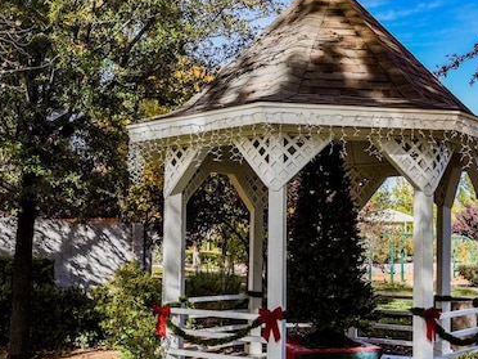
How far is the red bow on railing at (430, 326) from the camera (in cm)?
673.8
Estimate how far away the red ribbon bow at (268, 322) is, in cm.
641.8
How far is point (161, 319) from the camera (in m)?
7.30
